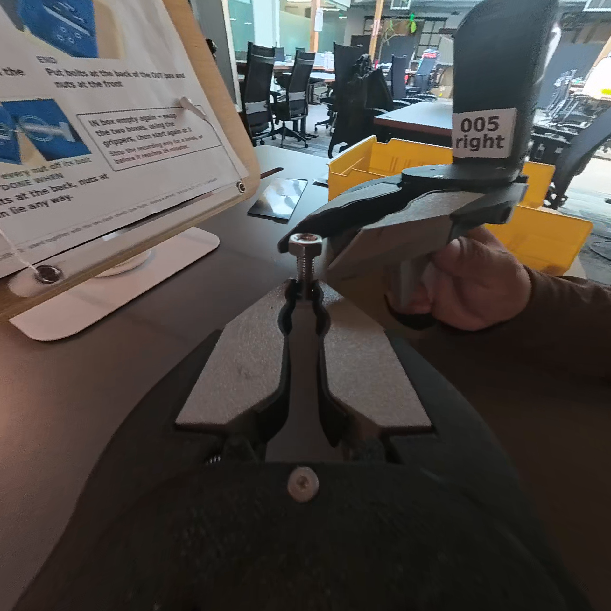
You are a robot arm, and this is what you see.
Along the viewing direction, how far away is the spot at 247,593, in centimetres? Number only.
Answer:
3.8
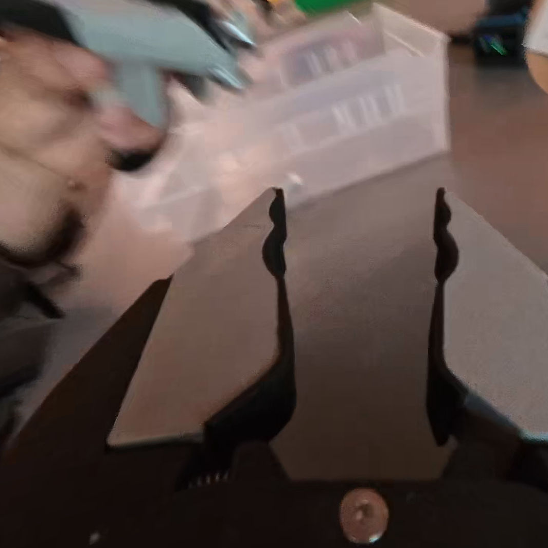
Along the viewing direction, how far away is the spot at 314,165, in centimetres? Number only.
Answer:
36.6
